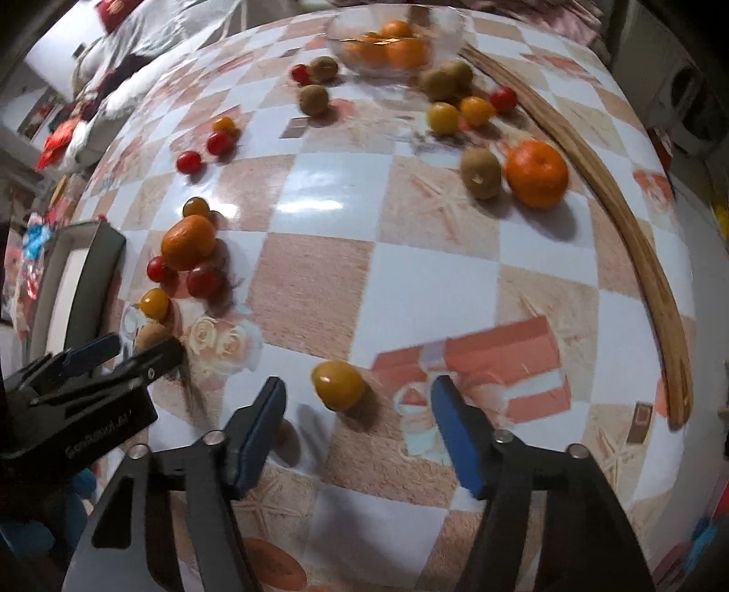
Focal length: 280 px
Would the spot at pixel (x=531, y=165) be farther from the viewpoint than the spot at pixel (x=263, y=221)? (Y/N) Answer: N
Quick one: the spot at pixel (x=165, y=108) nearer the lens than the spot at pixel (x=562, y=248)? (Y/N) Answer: N
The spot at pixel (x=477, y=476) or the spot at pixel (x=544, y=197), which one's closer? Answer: spot at pixel (x=477, y=476)
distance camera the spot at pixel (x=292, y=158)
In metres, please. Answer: 0.169
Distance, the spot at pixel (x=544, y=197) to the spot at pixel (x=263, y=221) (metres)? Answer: 0.163
